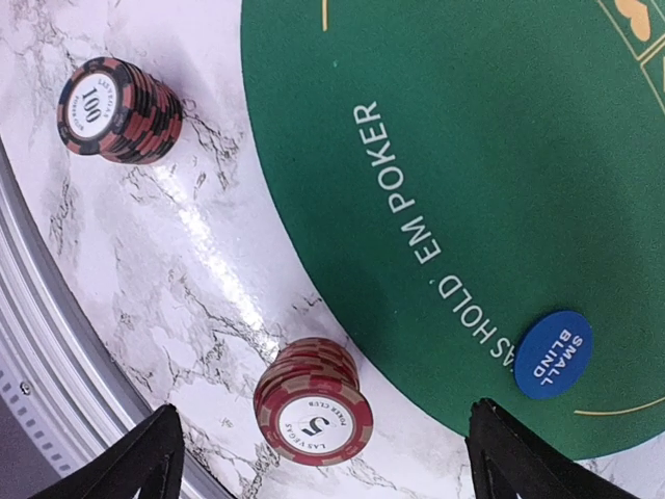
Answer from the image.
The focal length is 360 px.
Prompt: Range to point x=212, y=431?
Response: I'd estimate 16.9 cm.

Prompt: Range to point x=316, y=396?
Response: I'd estimate 11.1 cm.

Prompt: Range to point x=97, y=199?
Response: I'd estimate 15.4 cm.

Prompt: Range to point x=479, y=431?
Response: I'd estimate 8.7 cm.

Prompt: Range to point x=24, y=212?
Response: I'd estimate 15.9 cm.

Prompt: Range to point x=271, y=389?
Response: I'd estimate 11.3 cm.

